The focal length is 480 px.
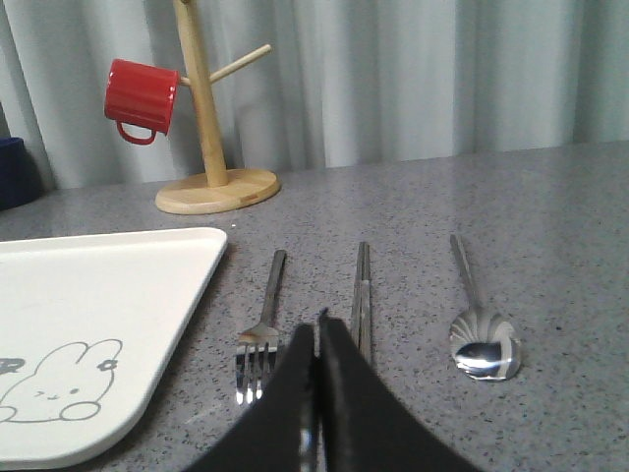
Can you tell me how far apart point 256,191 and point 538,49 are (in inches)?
15.51

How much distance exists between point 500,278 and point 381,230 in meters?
0.12

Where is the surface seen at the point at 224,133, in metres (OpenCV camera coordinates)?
(-0.118, -0.124, 0.659)

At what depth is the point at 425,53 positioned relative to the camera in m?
0.61

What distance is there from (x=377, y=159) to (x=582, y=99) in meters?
0.28

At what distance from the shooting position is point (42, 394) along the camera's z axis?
0.880 ft

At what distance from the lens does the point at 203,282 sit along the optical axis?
0.35 metres

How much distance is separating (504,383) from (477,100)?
1.586 feet

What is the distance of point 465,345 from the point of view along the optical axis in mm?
267

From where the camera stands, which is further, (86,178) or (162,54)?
(86,178)

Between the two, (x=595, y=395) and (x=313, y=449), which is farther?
(x=595, y=395)

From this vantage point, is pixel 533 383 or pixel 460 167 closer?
pixel 533 383

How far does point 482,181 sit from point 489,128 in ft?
0.47

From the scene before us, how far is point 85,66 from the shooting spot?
653 millimetres

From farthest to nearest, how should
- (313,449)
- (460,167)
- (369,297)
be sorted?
(460,167) → (369,297) → (313,449)

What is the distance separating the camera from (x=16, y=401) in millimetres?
265

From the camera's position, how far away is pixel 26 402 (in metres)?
0.26

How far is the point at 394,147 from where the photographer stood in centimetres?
66.6

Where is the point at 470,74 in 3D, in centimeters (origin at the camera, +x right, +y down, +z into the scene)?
(20.5, -19.3, 62.7)

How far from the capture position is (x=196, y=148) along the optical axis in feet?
2.23

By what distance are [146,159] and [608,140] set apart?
0.63 metres

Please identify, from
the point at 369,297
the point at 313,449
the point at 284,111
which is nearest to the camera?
the point at 313,449

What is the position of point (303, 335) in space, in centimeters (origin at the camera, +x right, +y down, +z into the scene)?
(-0.2, 2.4, 10.4)
